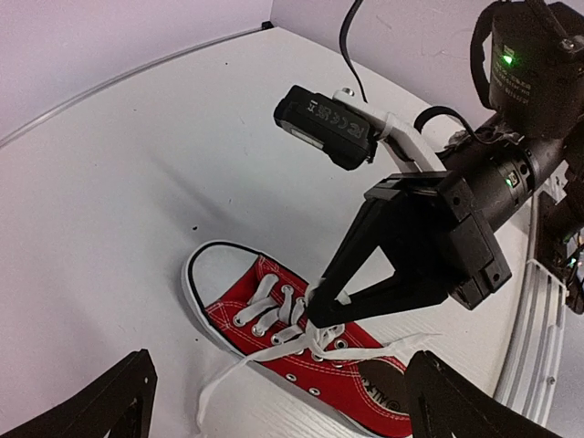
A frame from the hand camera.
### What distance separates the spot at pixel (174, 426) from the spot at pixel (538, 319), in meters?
0.437 m

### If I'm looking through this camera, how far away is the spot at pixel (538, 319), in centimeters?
29.8 cm

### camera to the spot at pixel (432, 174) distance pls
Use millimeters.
141 mm

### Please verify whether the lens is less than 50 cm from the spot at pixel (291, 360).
yes

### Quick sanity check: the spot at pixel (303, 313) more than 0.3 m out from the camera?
no

